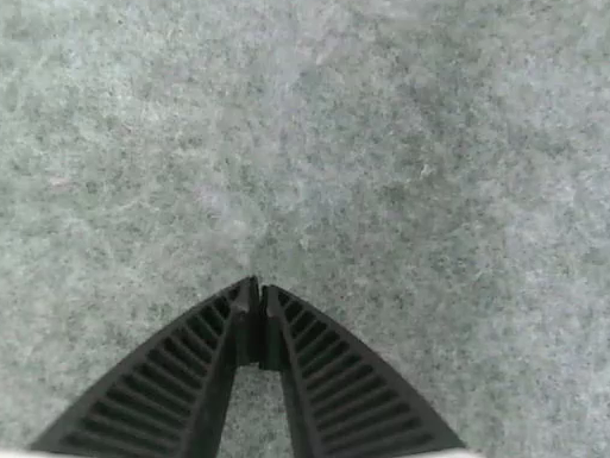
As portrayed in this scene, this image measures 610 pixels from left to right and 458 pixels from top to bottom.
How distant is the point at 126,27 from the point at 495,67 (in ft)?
0.31

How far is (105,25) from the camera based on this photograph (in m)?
0.13

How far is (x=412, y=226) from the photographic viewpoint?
138mm

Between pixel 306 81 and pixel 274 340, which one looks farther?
pixel 306 81

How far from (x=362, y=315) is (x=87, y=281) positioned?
0.07 m

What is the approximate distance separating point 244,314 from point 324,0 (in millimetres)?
84

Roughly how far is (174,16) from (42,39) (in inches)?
1.31

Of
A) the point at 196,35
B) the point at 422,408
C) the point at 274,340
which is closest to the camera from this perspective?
the point at 422,408

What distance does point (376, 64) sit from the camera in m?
0.14

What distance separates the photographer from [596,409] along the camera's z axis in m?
0.14

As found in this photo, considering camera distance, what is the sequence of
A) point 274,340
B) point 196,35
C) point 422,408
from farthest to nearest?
point 196,35
point 274,340
point 422,408

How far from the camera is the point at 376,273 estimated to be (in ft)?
0.45

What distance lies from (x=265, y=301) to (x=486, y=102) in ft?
0.25

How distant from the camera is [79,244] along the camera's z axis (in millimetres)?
129

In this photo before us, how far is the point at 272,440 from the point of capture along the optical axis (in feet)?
0.42

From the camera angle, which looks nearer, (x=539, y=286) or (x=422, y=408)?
(x=422, y=408)

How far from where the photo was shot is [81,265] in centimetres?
12.9

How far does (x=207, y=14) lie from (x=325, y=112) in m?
0.04

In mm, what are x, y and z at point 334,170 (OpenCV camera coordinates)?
(8, -15, 137)

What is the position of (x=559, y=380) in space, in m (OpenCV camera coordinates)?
(0.062, 0.037, 0.138)

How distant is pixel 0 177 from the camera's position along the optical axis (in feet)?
0.42

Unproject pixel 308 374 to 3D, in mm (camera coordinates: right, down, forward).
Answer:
(1, 26, 99)

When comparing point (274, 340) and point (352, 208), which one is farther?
point (352, 208)
